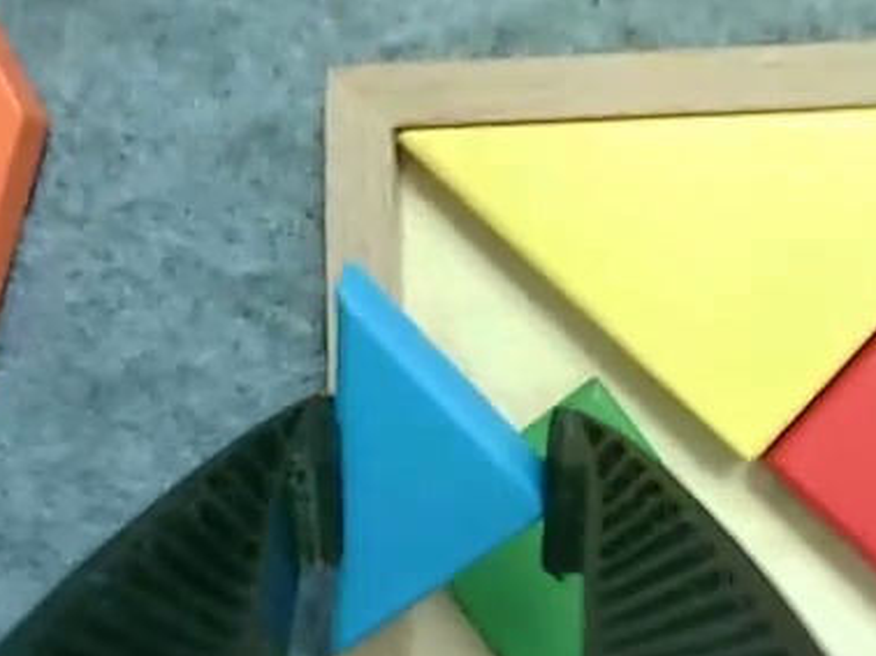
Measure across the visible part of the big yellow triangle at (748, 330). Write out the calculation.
Real span ≈ 4.8 cm
Opposite edges: (738, 115), (755, 457)
Apparent span = √((755 − 738)² + (457 − 115)²) = 342 px
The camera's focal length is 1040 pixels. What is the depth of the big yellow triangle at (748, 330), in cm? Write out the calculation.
Depth = focal length × real span ÷ apparent span = 1040 × 4.8 ÷ 342 = 14.6 cm
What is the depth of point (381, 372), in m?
0.122
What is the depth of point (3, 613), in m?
0.163
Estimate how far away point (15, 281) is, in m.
0.168
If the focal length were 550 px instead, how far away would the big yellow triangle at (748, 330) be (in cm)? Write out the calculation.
Depth = focal length × real span ÷ apparent span = 550 × 4.8 ÷ 342 = 7.7 cm
